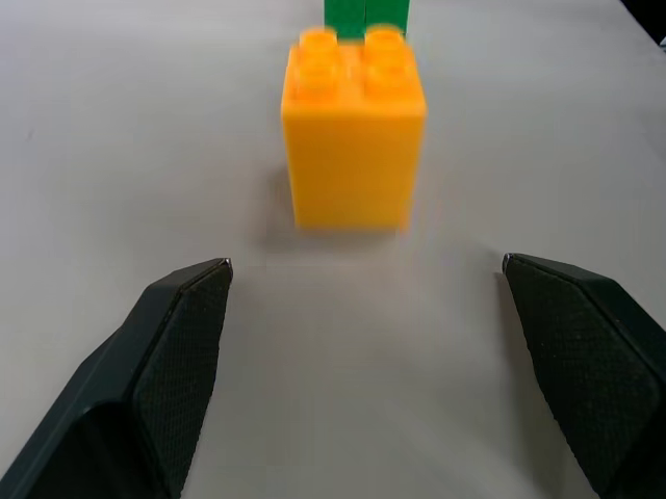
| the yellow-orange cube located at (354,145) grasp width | 3 cm |
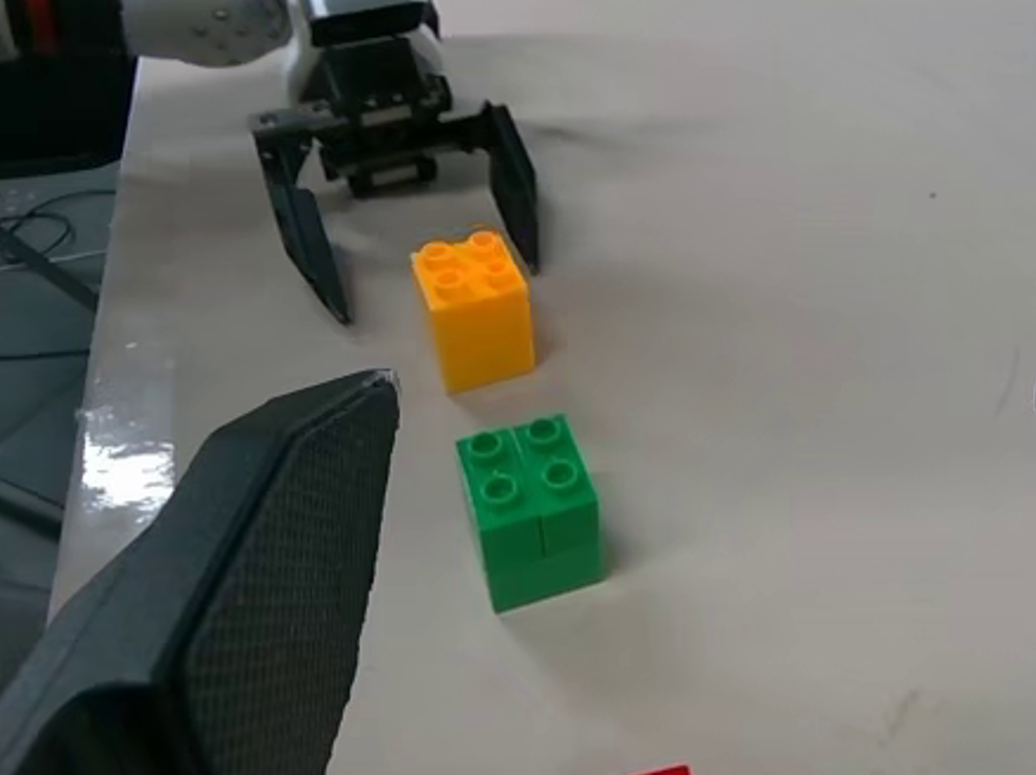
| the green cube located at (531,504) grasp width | 3 cm |
